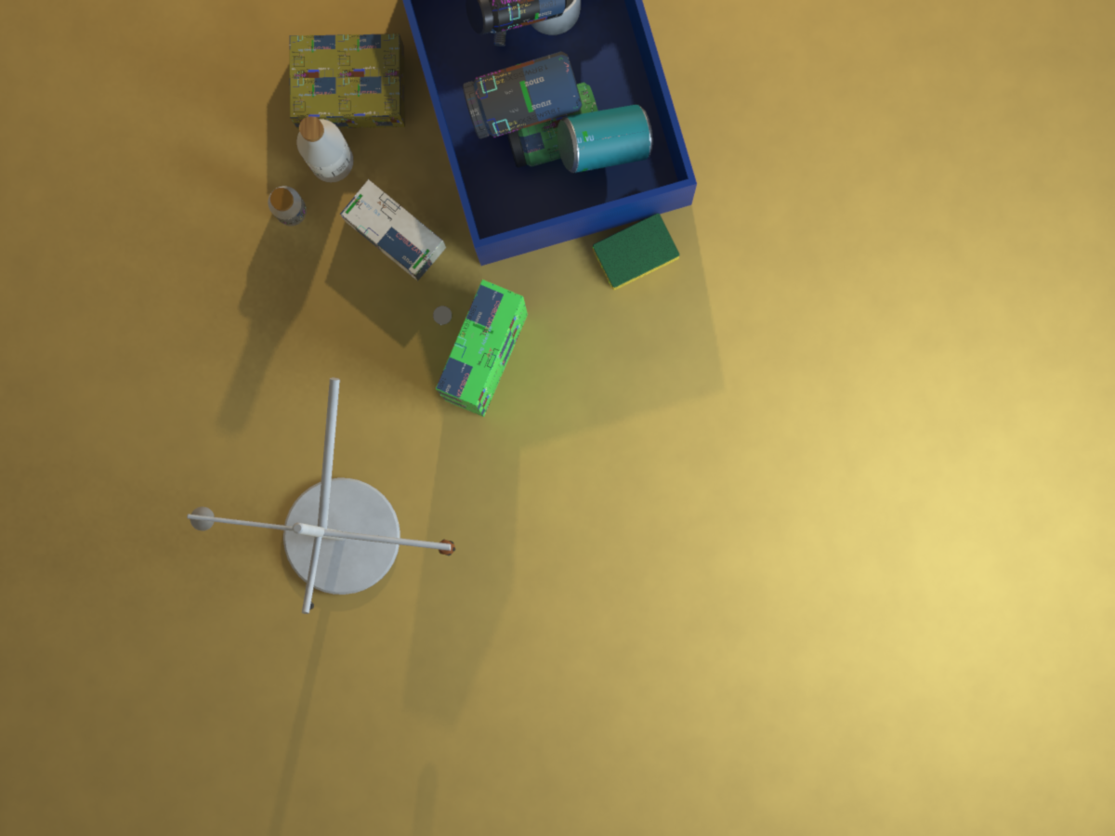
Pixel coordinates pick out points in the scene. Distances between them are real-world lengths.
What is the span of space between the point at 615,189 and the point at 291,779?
915 millimetres

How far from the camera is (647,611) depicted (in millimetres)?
3138

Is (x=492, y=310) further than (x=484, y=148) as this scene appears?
No

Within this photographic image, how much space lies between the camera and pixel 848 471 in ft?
10.325

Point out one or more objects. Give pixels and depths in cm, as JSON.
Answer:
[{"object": "bottle", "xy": [324, 150], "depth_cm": 302.1}, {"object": "coin", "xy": [442, 315], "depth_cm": 316.9}]

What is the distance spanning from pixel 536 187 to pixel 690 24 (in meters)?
0.310

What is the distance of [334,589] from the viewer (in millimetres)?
3134

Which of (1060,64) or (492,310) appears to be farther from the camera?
(1060,64)

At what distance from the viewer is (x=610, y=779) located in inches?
122.96

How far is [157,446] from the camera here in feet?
10.385

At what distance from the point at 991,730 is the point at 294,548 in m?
0.971

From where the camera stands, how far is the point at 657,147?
318.0 cm

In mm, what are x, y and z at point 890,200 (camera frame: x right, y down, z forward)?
(455, -298, 3172)

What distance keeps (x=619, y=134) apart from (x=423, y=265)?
1.049ft

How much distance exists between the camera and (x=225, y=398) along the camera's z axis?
3168 mm

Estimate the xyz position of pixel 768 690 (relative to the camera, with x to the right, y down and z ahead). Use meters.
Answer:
(0.285, 0.368, 3.128)

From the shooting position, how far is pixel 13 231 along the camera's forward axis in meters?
3.189
